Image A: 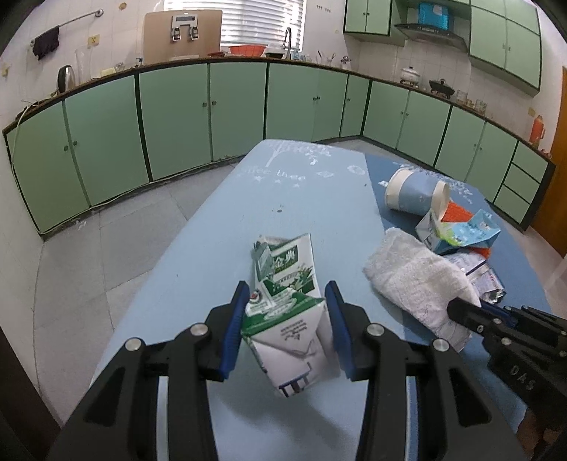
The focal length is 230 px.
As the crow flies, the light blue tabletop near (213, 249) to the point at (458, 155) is 234.3 centimeters.
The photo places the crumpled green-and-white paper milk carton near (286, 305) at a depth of 9.7 centimeters.
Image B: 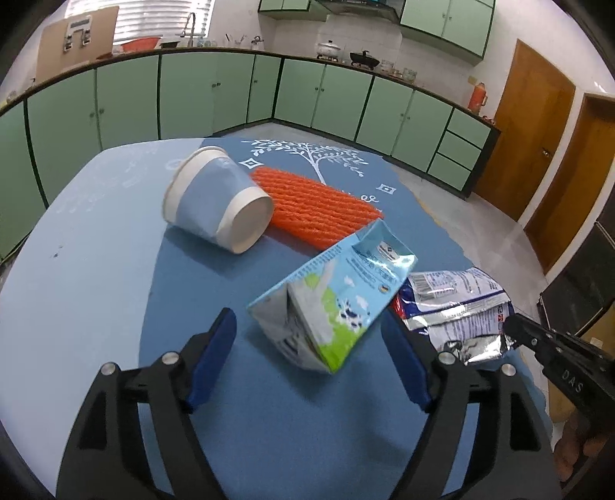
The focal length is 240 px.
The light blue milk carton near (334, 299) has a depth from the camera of 12.7 centimeters.
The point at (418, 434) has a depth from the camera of 10.2 centimeters.
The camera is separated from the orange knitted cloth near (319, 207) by 20.1 centimeters.
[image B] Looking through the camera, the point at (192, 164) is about 16.6 centimeters away.
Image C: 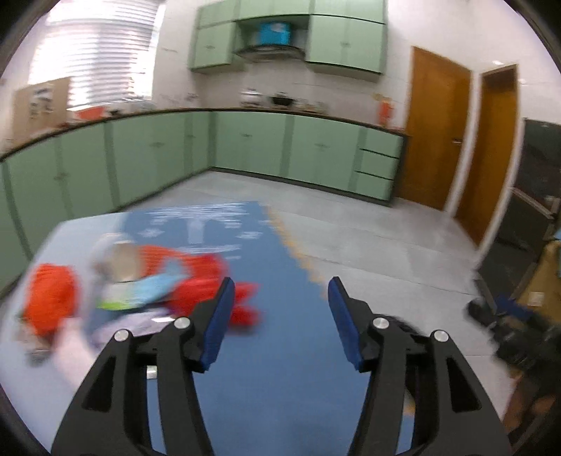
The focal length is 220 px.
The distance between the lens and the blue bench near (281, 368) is 17.9 centimeters.
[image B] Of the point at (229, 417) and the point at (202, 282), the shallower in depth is the point at (229, 417).
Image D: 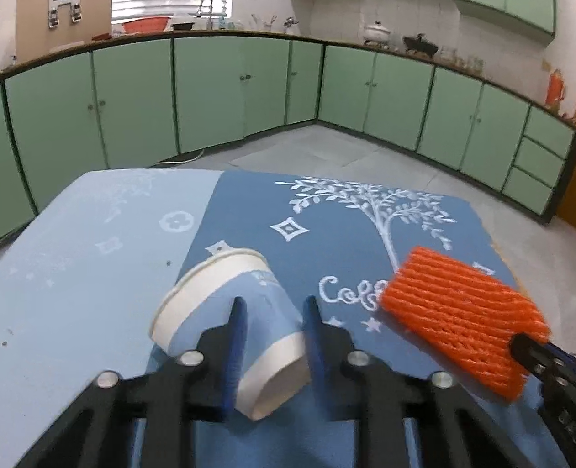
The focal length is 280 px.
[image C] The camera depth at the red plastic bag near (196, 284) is 19.3 centimeters.
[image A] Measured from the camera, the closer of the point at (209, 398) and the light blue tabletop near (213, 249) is the point at (209, 398).
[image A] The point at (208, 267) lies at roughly 20.1 centimeters from the camera.
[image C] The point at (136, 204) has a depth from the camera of 155.8 centimeters.
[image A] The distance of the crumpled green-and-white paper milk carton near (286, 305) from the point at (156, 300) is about 13.4 centimeters.
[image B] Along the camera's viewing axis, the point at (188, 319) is 13.3 centimeters out.
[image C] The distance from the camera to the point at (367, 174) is 199.4 centimeters.
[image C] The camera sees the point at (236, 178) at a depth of 234.8 centimeters.
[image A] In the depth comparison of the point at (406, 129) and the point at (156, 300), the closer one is the point at (156, 300).
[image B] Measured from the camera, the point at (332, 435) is 9.9 centimeters away.
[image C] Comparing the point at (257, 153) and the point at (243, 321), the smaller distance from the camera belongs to the point at (243, 321).
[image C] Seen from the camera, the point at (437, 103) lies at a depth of 176.6 centimeters.
